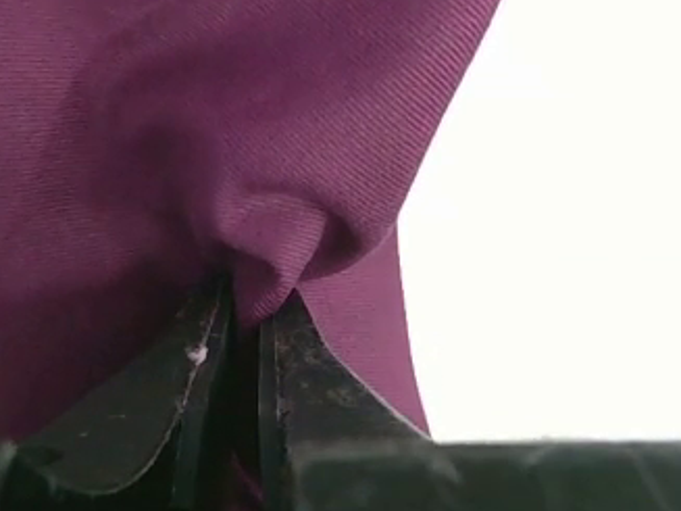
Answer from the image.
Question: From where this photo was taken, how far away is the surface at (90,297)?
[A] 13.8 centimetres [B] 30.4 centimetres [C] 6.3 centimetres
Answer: A

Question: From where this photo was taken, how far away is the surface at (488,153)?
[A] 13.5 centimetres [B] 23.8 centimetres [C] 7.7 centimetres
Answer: B

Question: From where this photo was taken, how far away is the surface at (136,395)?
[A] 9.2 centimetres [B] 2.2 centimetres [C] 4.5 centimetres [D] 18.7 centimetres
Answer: A

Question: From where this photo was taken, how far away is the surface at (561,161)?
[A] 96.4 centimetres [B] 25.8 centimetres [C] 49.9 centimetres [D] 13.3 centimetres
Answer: B

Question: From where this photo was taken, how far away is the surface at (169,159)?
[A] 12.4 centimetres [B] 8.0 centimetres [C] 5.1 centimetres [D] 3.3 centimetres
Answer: A

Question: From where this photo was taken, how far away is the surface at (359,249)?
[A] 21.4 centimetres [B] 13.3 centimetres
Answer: B

